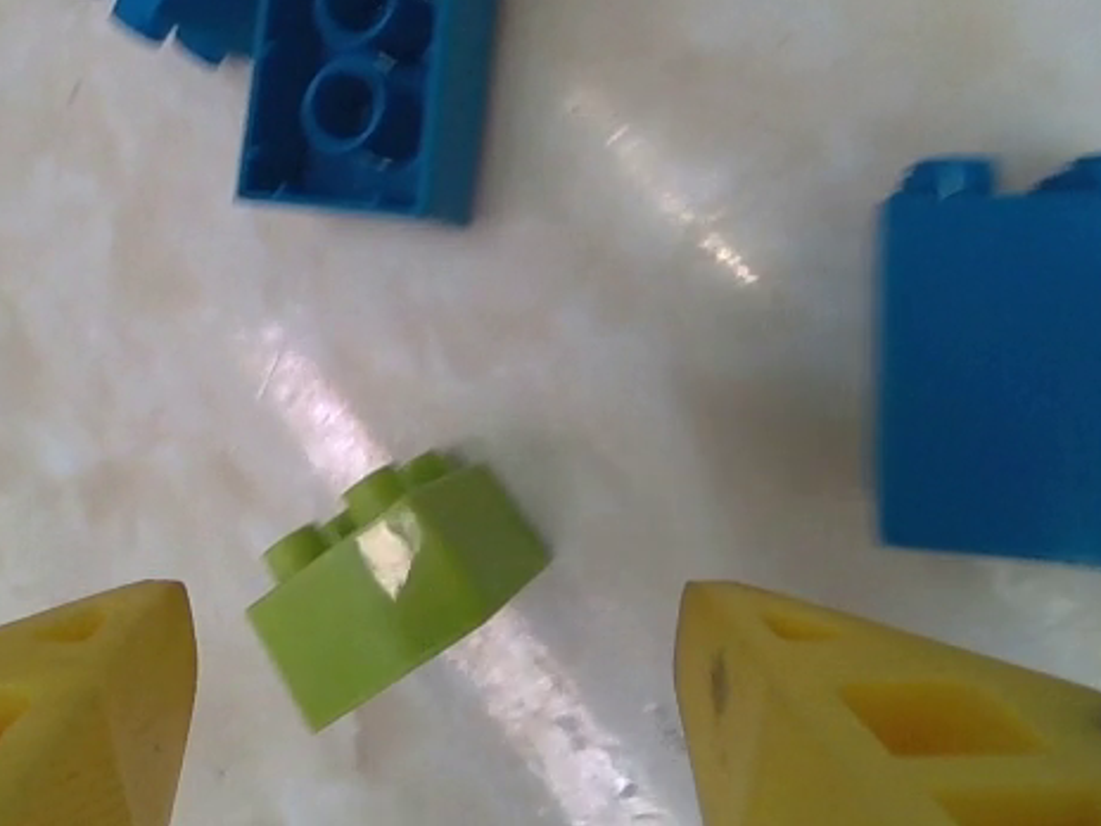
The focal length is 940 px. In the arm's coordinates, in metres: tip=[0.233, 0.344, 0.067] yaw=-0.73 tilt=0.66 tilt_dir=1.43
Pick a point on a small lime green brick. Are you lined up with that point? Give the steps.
Small lime green brick: pixel (383, 587)
Going straight down, the gripper lands at: (576, 529)
Error right in the picture ≈ -0.019 m
Error up in the picture ≈ -0.004 m
Picture right, in the arm's axes = (cos(yaw), sin(yaw)) = (cos(-0.73), sin(-0.73)) = (0.745, -0.667)
Picture up, in the arm's axes = (-sin(yaw), cos(yaw)) = (0.667, 0.745)
Move = error right × picture right + error up × picture up = -0.019 × (0.745, -0.667) + (-0.004) × (0.667, 0.745) = (-0.017, 0.010) m
Goal = tip + move = (0.233, 0.344) + (-0.017, 0.010) = (0.216, 0.354) m
Length of the move = √((-0.017)² + 0.010²) = 0.01972 m
Lined up (within 0.02 m)? 0.01972 < 0.02, so yes
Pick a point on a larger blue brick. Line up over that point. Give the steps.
Larger blue brick: pixel (1035, 361)
Going straight down, the gripper lands at: (576, 529)
Error right in the picture ≈ 0.057 m
Error up in the picture ≈ 0.026 m
Picture right, in the arm's axes = (cos(yaw), sin(yaw)) = (cos(-0.73), sin(-0.73)) = (0.745, -0.667)
Picture up, in the arm's axes = (-sin(yaw), cos(yaw)) = (0.667, 0.745)
Move = error right × picture right + error up × picture up = 0.057 × (0.745, -0.667) + 0.026 × (0.667, 0.745) = (0.060, -0.019) m
Goal = tip + move = (0.233, 0.344) + (0.060, -0.019) = (0.293, 0.325) m
Length of the move = √(0.060² + (-0.019)²) = 0.063 m
Lined up before the move (within 0.02 m)? 0.063 ≥ 0.02, so no
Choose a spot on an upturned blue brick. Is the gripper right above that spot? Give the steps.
Upturned blue brick: pixel (366, 53)
Going straight down, the gripper lands at: (576, 529)
Error right in the picture ≈ -0.027 m
Error up in the picture ≈ 0.074 m
Picture right, in the arm's axes = (cos(yaw), sin(yaw)) = (cos(-0.73), sin(-0.73)) = (0.745, -0.667)
Picture up, in the arm's axes = (-sin(yaw), cos(yaw)) = (0.667, 0.745)
Move = error right × picture right + error up × picture up = -0.027 × (0.745, -0.667) + 0.074 × (0.667, 0.745) = (0.029, 0.073) m
Goal = tip + move = (0.233, 0.344) + (0.029, 0.073) = (0.262, 0.417) m
Length of the move = √(0.029² + 0.073²) = 0.079 m
Lined up (within 0.02 m)? 0.079 ≥ 0.02, so no
